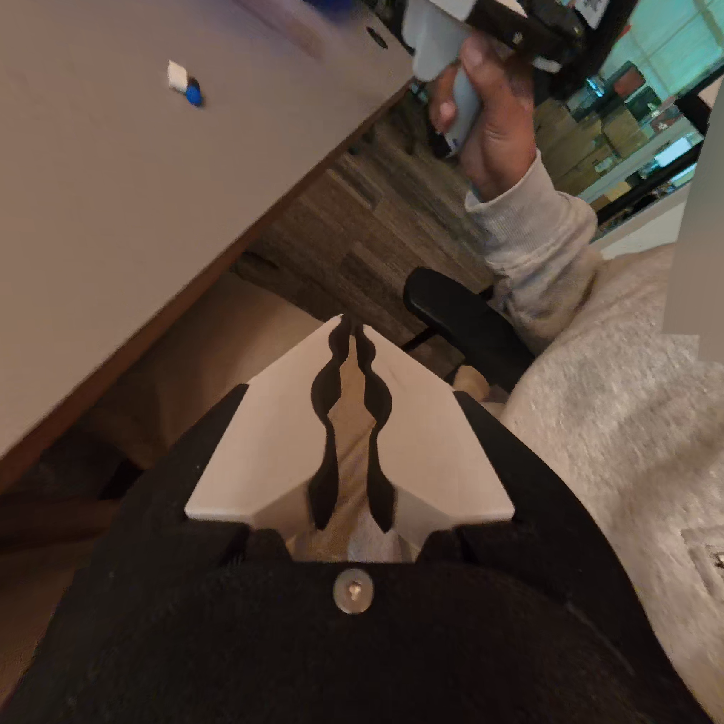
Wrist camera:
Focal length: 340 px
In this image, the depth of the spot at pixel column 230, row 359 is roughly 10 in.
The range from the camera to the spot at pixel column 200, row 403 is 10 in.
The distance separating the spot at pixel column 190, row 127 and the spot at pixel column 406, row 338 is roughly 48 in.
